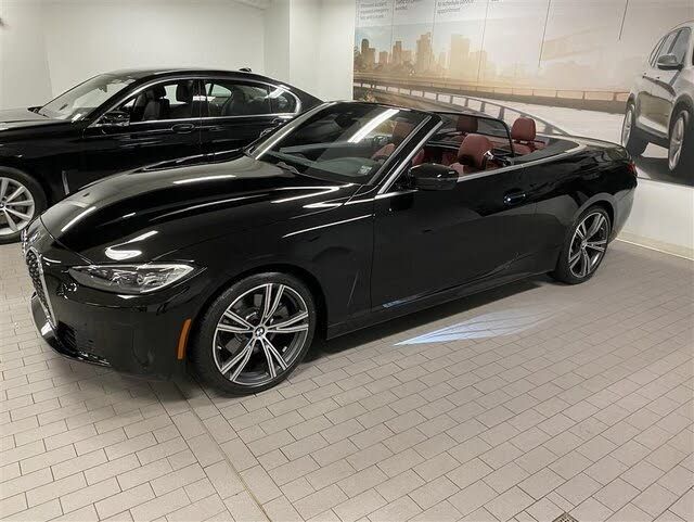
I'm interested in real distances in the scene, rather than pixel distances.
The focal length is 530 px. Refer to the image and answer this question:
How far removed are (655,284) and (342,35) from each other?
6780 mm

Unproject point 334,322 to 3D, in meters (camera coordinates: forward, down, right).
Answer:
(2.59, 0.30, -0.06)

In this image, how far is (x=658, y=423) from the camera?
94.5 inches

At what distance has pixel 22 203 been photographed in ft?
13.7

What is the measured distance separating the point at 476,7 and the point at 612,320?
4867mm

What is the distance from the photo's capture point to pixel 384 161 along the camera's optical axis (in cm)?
271

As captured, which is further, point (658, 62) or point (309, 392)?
point (658, 62)

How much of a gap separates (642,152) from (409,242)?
11.6 ft

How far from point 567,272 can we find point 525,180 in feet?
3.09

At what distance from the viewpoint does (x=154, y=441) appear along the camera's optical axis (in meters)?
2.13

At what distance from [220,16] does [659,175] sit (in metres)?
7.42

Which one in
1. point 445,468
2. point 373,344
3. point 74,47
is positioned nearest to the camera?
point 445,468

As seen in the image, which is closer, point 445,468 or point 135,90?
point 445,468

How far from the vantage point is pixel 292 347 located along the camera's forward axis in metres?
2.50

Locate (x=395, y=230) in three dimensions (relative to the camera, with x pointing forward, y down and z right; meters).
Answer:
(2.62, -0.15, 0.24)

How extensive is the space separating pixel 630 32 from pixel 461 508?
15.9 ft

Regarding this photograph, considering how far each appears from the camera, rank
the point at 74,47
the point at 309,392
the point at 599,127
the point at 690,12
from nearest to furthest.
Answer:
the point at 309,392, the point at 690,12, the point at 599,127, the point at 74,47

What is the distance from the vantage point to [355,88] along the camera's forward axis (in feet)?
30.0

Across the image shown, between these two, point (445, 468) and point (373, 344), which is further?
point (373, 344)

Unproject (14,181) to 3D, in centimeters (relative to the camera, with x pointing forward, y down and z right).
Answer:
(411, -62, -260)

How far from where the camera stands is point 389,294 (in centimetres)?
273

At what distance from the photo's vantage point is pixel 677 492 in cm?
201

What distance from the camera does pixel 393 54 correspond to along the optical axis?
826 centimetres
